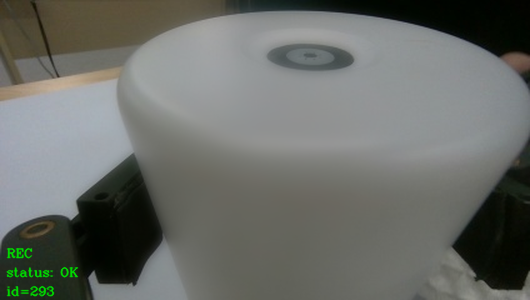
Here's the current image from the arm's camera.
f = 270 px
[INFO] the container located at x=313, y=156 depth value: 0.039 metres
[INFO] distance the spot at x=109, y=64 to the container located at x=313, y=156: 1.711 metres
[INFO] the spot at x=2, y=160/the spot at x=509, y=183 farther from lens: the spot at x=2, y=160
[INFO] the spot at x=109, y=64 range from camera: 1.452 metres
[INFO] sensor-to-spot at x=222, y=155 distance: 0.040 metres
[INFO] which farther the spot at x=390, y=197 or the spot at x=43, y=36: the spot at x=43, y=36
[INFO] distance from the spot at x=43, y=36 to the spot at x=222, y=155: 1.609 metres
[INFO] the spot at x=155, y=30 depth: 1.531 metres
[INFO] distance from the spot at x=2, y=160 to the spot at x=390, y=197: 0.296 metres
